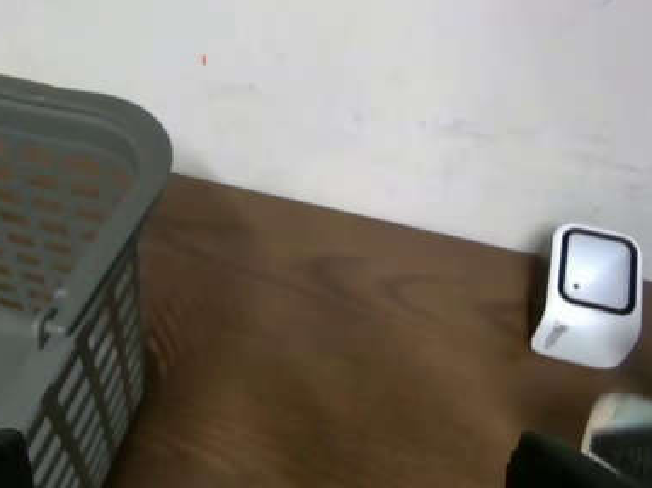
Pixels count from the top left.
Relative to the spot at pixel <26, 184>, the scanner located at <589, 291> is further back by 17.2 centimetres.
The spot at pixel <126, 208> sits 28.3 centimetres from the camera.
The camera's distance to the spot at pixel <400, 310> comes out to 60.4 centimetres.
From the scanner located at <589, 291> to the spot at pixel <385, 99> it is 27.5 centimetres.
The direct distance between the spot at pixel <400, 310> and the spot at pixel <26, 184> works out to 38.8 centimetres.
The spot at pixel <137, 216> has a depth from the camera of 28.1 centimetres.
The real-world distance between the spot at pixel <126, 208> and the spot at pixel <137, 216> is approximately 0.8 centimetres.
